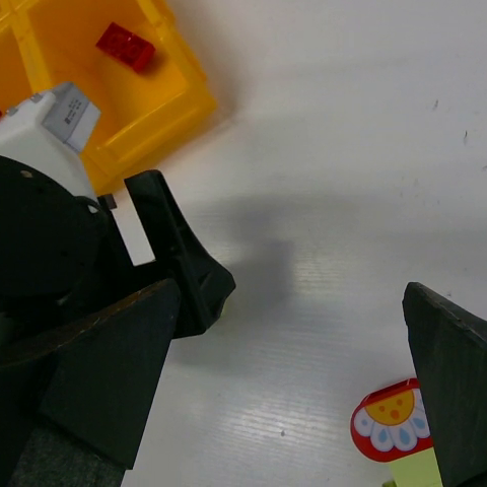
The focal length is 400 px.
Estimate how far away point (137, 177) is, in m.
0.224
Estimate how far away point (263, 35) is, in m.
0.380
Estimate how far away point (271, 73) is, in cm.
36.8
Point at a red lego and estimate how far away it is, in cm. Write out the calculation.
Position in the image: (118, 41)
Endpoints: (118, 59), (134, 34)
Span in pixels = sqrt((134 - 118)^2 + (59 - 34)^2) = 30 px
Real span ≈ 2.9 cm
Distance = focal length * real span / span in pixels = 400 * 2.9 / 30 = 38.7 cm
